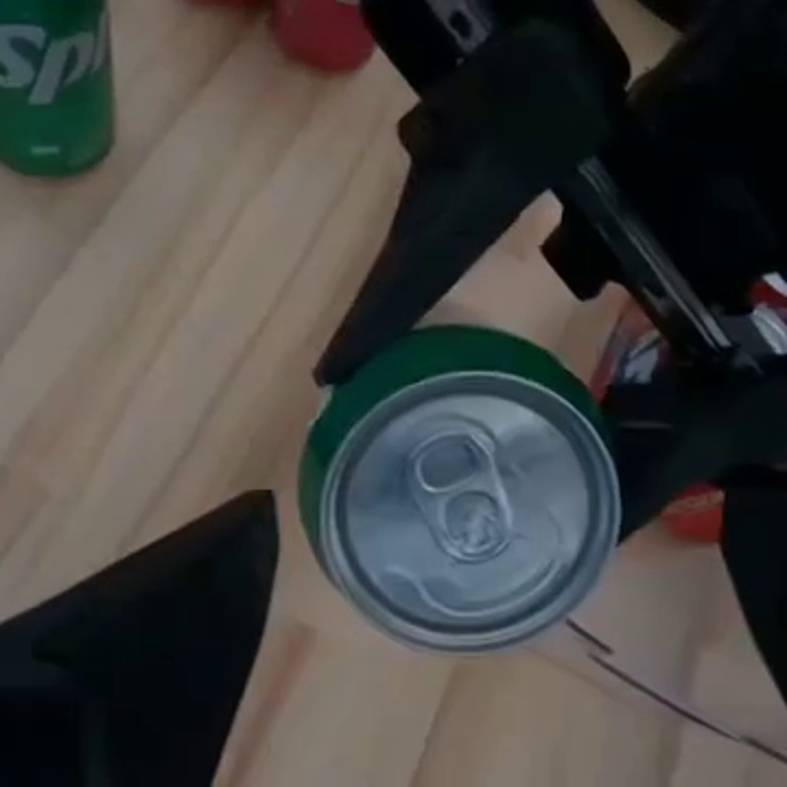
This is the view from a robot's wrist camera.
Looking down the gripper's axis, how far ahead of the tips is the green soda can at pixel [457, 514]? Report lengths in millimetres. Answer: 19
